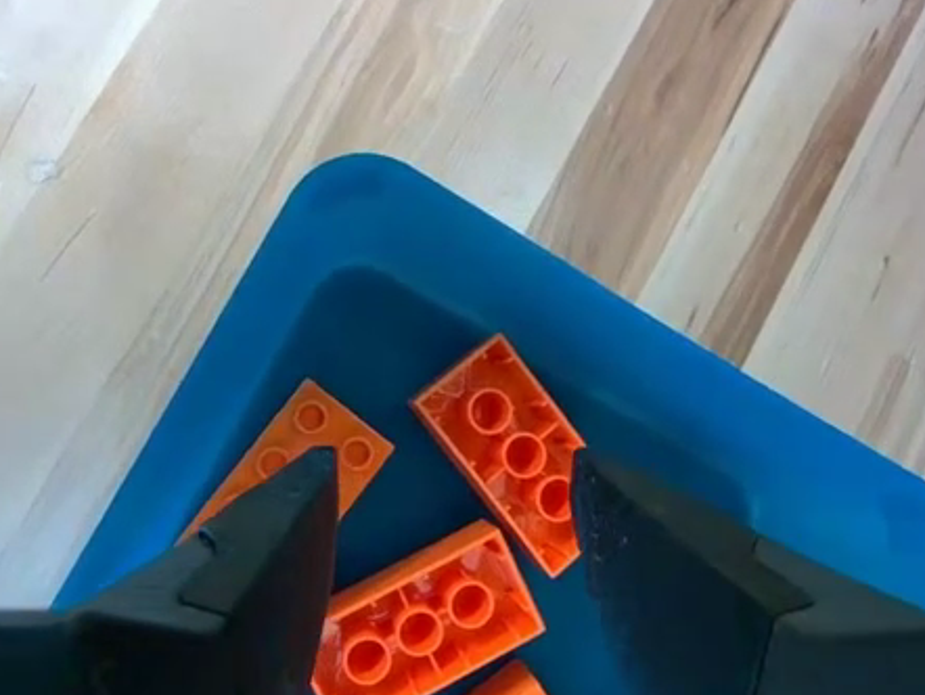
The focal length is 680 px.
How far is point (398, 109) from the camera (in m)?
0.209
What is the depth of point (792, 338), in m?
0.225
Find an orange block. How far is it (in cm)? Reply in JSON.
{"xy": [438, 612], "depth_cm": 19.7}
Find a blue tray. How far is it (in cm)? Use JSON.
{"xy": [392, 275], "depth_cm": 20.7}
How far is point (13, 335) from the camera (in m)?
0.192
